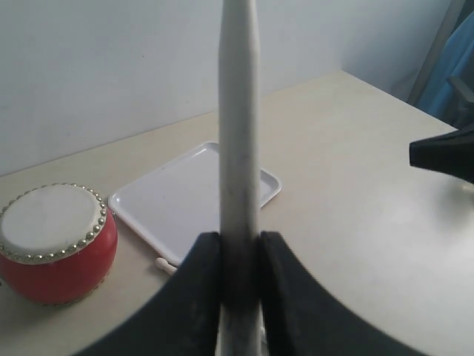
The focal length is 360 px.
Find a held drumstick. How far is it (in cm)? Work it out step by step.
Pixel: (238, 111)
Edges: (219, 178), (258, 177)
Apparent span = sqrt((258 - 219)^2 + (178 - 177)^2) = 39 px
Physical span: about 1.2 cm
Distance = focal length * physical span / apparent span = 360 * 1.2 / 39 = 11.1 cm
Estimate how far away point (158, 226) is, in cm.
56.9
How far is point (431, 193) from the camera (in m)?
0.692
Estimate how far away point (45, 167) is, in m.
0.658
